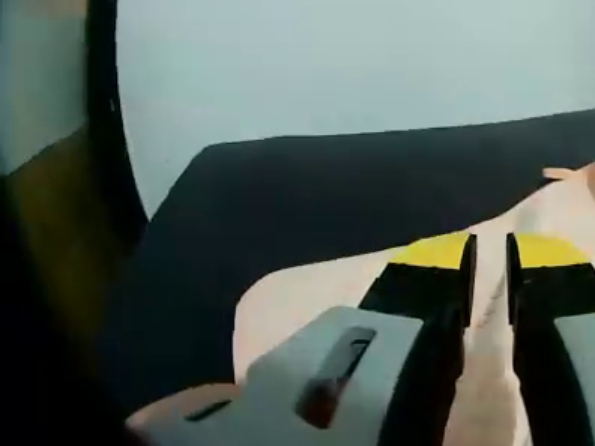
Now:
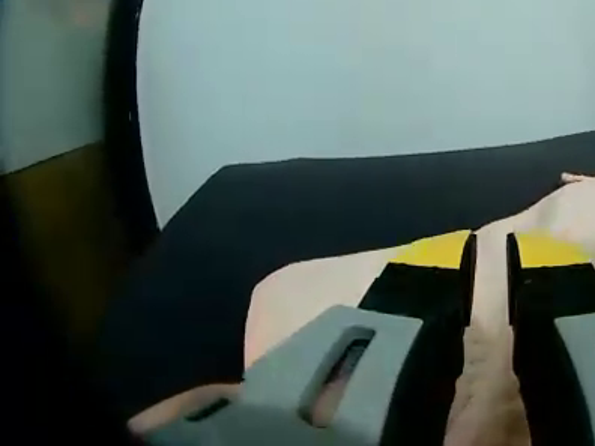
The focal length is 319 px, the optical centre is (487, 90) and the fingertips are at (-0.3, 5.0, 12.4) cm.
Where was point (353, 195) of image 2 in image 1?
[336, 185]
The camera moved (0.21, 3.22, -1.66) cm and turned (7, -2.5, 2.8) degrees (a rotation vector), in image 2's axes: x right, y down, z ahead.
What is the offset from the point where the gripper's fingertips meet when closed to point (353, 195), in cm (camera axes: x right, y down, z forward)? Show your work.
Match in image 1: (336, 185)
Lens distortion: significant, but it mostly cancels in the depth
Corrected for the turn = (336, 185) rotated by (-7, 2.5, -2.8) degrees = (352, 234)
Parallax in y = 234 - 195 = 39 px
Pixels from centre = 234 - 90 = 144 px
Depth = (focal length * move down - pixels from centre * move ahead) / parallax = (319 * 3.22 - 144 * (-1.66)) / 39 = (1027.18 - (-239.04)) / 39 = 1266.22 / 39 = 32.5 cm
Right of the camera ≈ -15.2 cm
Down from the camera ≈ 12.0 cm
Offset = (right, down, depth) - fingertips = (-15.2, 12.0, 32.5) - (-0.3, 5.0, 12.4) = (-14.9, 7.0, 20.1) cm
Between the fingers? no
